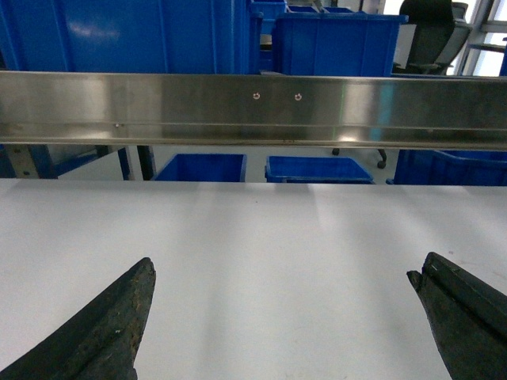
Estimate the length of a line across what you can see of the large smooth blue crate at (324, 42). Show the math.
Physical size ~ 33.6 cm
Opposite edges: (273, 42), (395, 44)
Size in the image = sqrt((395 - 273)**2 + (44 - 42)**2) = 122 px
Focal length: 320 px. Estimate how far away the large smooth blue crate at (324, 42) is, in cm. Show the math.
Depth = focal length * physical size / size in the image = 320 * 33.6 / 122 = 88.1 cm
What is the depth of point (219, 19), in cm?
40.9
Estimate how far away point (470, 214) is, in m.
0.488
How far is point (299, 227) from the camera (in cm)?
45.0
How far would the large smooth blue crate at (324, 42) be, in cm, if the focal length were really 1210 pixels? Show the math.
Depth = focal length * physical size / size in the image = 1210 * 33.6 / 122 = 333.2 cm
